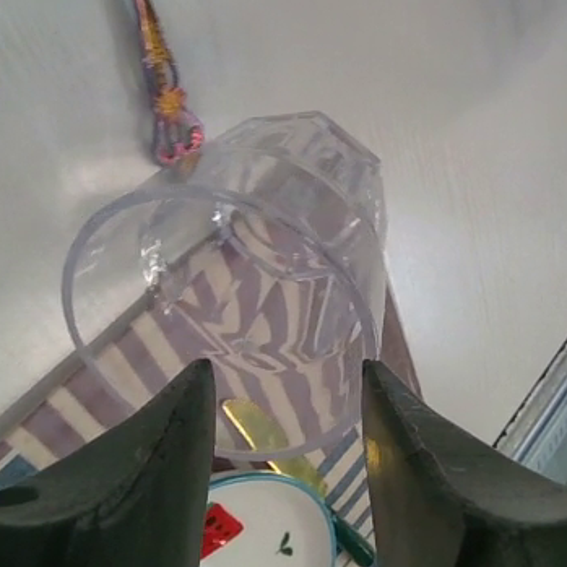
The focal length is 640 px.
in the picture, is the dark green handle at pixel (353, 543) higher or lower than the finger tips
Lower.

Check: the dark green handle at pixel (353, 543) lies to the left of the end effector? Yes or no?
no

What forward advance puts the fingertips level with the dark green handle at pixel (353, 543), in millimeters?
48mm.

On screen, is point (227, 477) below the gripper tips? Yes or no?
Yes.

